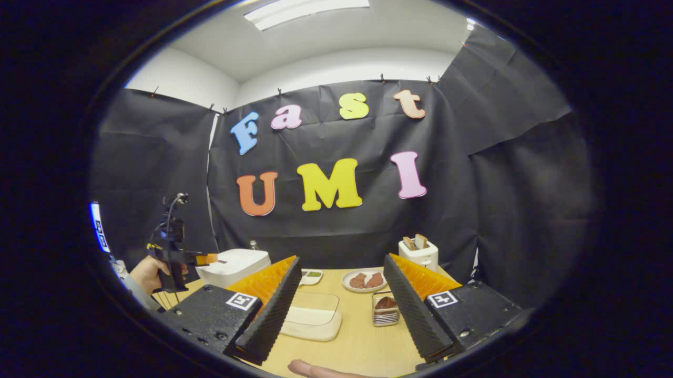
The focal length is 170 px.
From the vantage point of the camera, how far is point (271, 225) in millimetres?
979

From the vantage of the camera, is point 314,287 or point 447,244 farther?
point 447,244

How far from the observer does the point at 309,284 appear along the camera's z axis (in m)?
0.623

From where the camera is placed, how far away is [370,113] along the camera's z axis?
979 mm

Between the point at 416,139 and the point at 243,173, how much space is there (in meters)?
1.171

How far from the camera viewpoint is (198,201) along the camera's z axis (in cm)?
90.9

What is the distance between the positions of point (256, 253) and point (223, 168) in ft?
2.756

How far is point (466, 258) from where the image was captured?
31.59 inches

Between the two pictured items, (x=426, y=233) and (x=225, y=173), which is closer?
(x=426, y=233)

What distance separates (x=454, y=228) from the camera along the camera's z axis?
33.51 inches

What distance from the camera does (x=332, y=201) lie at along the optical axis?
958 mm

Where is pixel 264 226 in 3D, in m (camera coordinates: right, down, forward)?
(-0.465, 0.244, 0.982)

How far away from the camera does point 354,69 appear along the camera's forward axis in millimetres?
1230

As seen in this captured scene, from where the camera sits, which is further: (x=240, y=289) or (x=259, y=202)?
(x=259, y=202)

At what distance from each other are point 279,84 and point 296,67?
38.6 centimetres

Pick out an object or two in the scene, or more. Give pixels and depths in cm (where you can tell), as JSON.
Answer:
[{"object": "rice container", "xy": [313, 321]}, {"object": "chopstick holder", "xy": [386, 313], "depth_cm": 31.7}, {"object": "counter", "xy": [357, 340]}, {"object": "cooker", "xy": [234, 264], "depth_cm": 44.5}]

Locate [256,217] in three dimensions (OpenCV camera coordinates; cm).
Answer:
(-52.0, 18.2, 99.1)

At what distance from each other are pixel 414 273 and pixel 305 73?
91.68 inches
